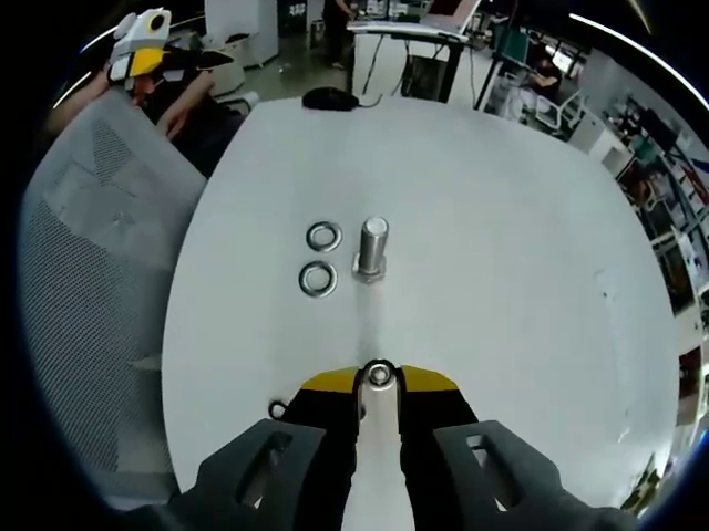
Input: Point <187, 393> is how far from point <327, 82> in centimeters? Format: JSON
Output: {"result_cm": 329.1}
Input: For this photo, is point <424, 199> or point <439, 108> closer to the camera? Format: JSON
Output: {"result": "point <424, 199>"}
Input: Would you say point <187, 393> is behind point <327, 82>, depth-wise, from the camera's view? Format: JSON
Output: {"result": false}
